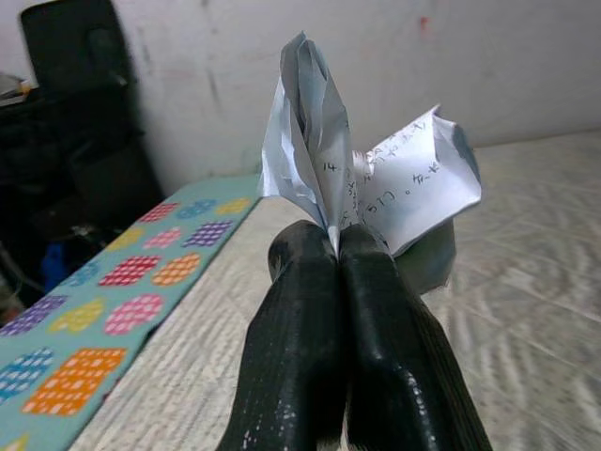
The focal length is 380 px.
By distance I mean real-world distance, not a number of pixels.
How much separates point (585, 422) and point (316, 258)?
19.48 inches

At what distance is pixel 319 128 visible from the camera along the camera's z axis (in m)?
0.113

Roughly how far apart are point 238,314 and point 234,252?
251 millimetres

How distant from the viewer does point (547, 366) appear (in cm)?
47.6

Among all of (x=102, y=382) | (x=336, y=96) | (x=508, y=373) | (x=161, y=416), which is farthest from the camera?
(x=102, y=382)

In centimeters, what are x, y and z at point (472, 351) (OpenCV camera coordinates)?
(22.9, 17.7, 52.0)

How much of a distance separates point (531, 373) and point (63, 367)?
784 mm

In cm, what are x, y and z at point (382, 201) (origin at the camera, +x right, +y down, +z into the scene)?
(2.6, -0.7, 12.9)

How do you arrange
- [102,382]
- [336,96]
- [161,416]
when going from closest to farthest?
[336,96] → [161,416] → [102,382]

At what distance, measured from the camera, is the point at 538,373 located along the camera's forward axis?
47.1cm

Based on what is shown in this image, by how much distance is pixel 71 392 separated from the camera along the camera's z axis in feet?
2.122

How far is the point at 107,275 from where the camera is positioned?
0.999 metres

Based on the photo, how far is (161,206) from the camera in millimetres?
1360

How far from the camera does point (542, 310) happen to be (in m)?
0.556

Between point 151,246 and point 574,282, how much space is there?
99.6 cm

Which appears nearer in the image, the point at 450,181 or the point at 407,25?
the point at 450,181

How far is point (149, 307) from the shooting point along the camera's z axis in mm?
818

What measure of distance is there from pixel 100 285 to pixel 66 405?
392 millimetres

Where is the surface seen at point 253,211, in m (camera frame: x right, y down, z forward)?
(-0.160, -0.033, 1.147)

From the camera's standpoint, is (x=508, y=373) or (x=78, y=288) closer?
(x=508, y=373)

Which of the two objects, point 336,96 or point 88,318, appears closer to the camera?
point 336,96

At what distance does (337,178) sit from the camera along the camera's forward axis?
111 mm
